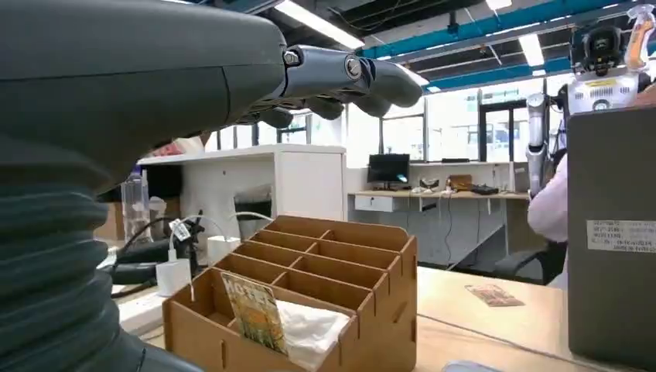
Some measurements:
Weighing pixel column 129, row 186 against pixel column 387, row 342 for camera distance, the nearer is pixel column 387, row 342.
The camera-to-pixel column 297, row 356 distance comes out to 9.5 inches.
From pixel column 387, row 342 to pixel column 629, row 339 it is 9.3 inches.
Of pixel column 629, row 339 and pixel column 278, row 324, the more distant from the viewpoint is pixel column 629, row 339.
